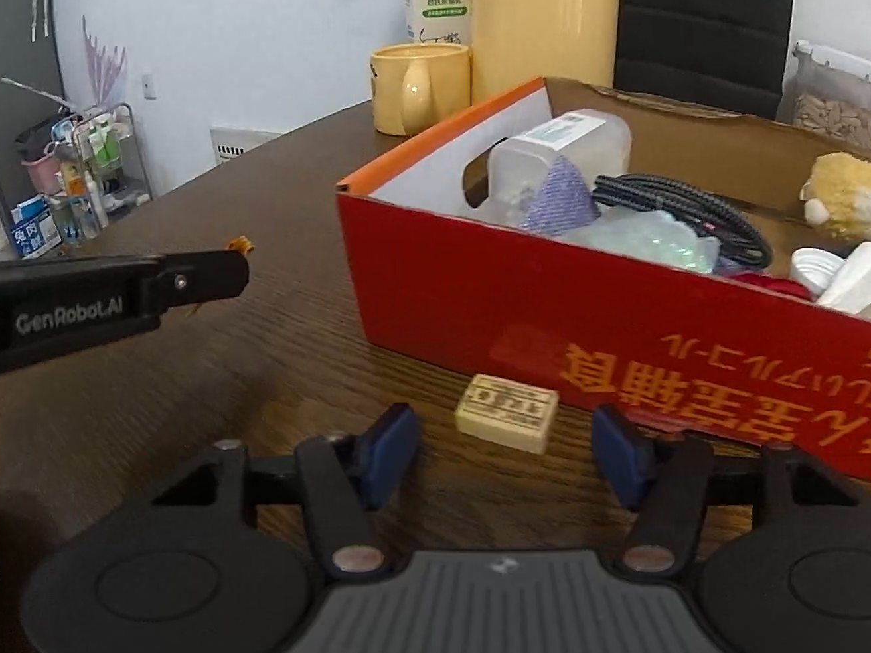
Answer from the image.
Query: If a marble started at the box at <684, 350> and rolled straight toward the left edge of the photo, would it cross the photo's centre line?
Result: yes
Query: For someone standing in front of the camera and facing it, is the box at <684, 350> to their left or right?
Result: left
